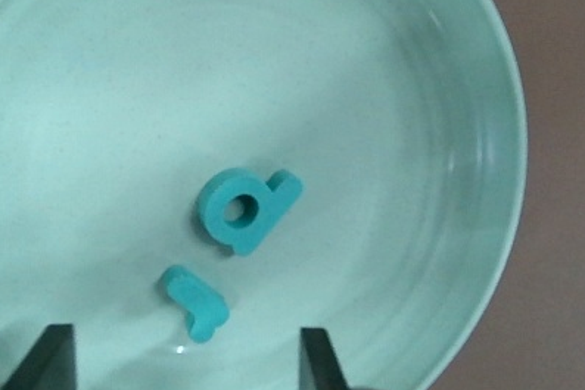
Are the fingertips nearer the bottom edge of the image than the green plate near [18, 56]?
yes
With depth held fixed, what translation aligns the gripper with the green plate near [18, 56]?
0.047 m to the left and 0.085 m up
